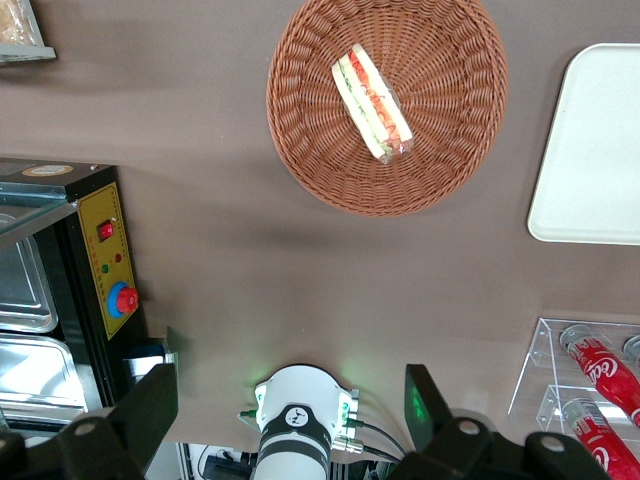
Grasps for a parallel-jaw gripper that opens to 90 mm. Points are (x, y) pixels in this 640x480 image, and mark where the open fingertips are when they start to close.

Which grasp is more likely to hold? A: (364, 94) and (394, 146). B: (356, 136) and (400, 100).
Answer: B

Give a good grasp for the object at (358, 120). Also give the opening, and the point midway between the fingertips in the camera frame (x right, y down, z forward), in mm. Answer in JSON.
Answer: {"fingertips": [[350, 132], [404, 98]], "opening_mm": 72, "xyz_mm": [62, -149, 446]}

